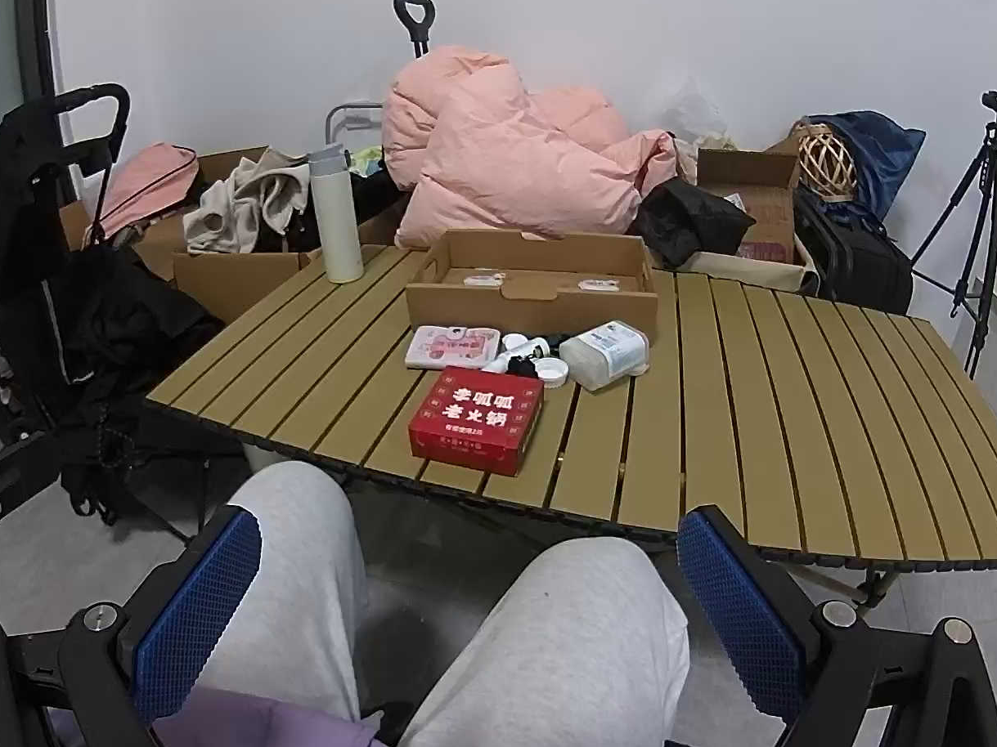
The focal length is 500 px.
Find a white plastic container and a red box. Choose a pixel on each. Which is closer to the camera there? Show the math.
White plastic container: pixel (608, 351), depth ≈ 51.0 cm
Red box: pixel (476, 418), depth ≈ 46.0 cm
Compare the depths: 46.0 < 51.0
Closer to the camera: red box
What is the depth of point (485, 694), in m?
0.249
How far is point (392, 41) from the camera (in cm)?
115.5
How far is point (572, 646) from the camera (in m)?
0.265
